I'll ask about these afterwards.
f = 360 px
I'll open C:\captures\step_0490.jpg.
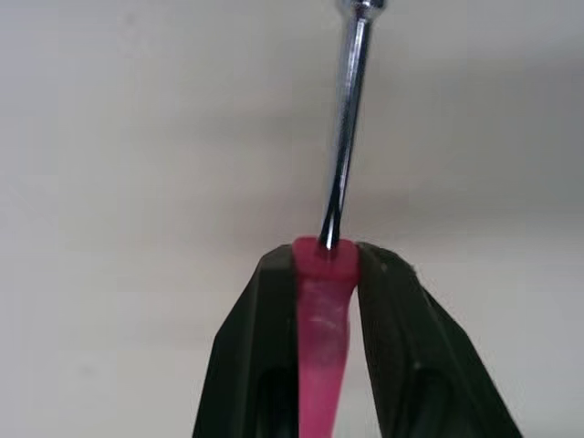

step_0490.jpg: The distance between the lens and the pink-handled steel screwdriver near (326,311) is 92 millimetres.
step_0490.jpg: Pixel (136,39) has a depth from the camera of 129 millimetres.
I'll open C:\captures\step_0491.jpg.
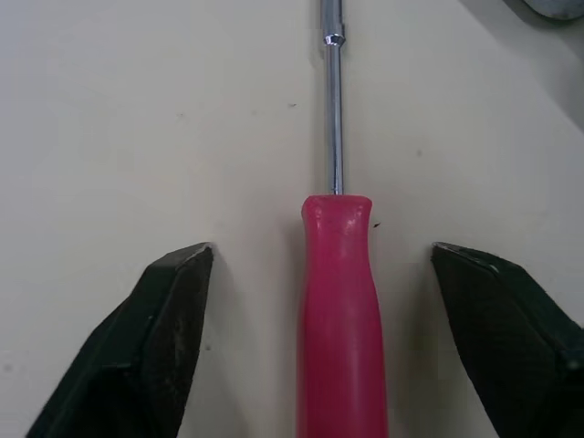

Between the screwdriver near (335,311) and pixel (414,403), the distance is 36 millimetres.
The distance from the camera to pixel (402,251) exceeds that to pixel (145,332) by 46 millimetres.
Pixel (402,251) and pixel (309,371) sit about 45 millimetres from each other.
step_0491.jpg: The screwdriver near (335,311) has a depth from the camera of 84 millimetres.
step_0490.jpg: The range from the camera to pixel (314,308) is 91 millimetres.
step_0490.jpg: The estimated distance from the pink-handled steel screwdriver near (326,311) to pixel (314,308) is 4 millimetres.
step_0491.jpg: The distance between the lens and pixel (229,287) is 103 millimetres.
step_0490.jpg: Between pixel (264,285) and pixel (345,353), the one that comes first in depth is pixel (264,285).
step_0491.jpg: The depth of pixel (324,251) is 90 millimetres.
